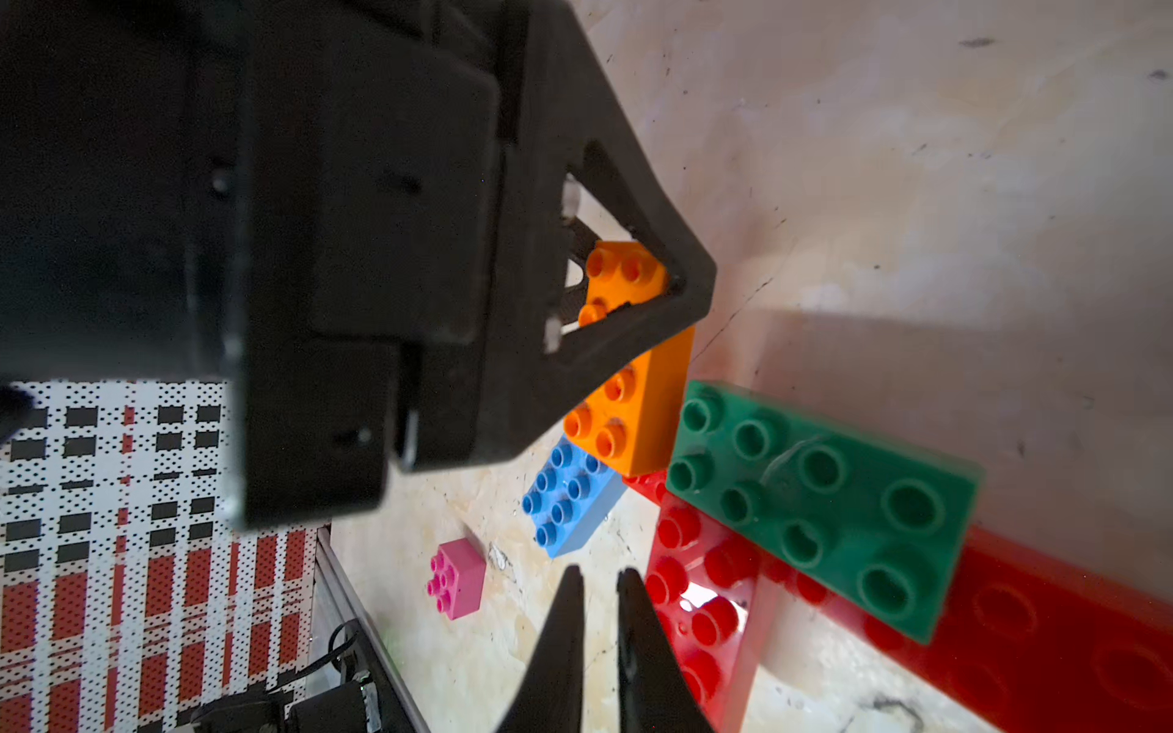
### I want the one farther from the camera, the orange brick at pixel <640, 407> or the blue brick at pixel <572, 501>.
the blue brick

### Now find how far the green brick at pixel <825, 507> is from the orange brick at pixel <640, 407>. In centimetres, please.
5.2 cm

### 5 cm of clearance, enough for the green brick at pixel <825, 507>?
yes

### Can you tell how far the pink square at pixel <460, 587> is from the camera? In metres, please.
0.255 m

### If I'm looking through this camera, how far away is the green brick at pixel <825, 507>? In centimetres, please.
8.8 cm

